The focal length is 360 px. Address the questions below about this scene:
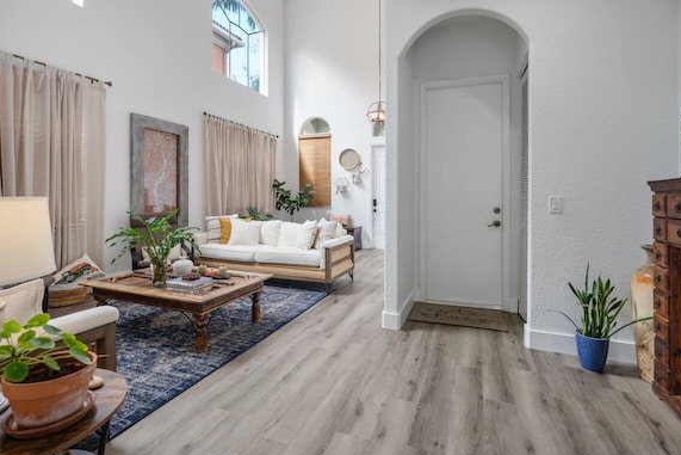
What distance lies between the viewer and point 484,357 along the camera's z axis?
8.21ft

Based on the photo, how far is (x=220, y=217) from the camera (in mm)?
5752

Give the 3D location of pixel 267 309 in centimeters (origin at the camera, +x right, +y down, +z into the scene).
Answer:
(-71, 81, 361)

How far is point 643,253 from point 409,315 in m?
1.79

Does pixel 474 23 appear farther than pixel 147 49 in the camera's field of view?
No

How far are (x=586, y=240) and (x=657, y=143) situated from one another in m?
0.75

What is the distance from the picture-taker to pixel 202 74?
19.2ft

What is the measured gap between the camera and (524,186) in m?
3.18

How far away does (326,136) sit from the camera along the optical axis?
797cm

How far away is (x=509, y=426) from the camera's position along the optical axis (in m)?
1.75

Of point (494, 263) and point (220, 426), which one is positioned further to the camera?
point (494, 263)

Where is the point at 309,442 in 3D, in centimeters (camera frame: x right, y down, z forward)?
(-14, 96, 166)

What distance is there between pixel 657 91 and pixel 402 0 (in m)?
1.89

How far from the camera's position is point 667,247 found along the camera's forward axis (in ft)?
5.89

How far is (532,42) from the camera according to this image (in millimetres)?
2520

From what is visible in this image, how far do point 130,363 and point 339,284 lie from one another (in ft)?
8.71

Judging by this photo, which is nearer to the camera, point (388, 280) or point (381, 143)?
point (388, 280)

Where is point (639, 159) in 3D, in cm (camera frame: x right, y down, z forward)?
(197, -45, 235)

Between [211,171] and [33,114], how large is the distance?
2.61 meters

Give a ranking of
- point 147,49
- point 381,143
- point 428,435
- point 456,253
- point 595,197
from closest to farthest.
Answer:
point 428,435 < point 595,197 < point 456,253 < point 147,49 < point 381,143

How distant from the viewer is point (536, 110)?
254cm

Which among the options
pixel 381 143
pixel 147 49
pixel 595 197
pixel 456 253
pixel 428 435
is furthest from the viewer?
pixel 381 143

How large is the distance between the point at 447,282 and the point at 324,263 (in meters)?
1.40
